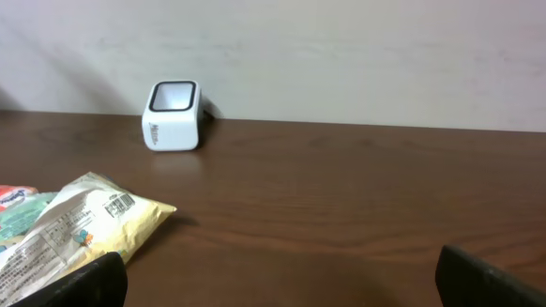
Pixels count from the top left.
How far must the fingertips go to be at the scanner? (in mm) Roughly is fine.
My estimate: 430 mm.
